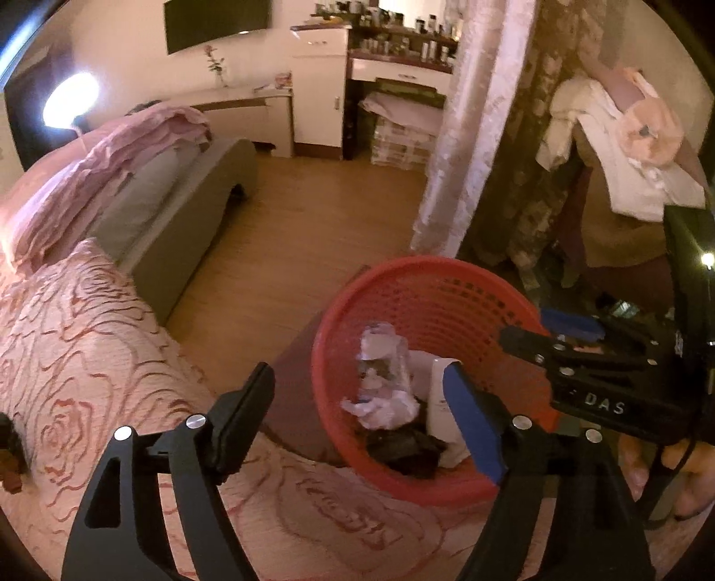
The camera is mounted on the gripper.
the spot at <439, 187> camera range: 69 cm.
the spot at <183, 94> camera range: 142 cm.
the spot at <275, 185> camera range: 124 cm.
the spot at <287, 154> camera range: 141 cm.
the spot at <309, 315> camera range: 85 cm.
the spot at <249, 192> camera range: 114 cm.
